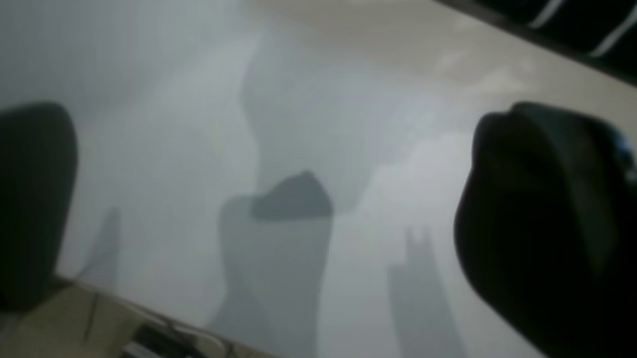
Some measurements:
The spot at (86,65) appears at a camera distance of 16 cm.
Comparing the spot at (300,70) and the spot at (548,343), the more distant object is the spot at (300,70).
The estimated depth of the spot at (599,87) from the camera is 19 cm.
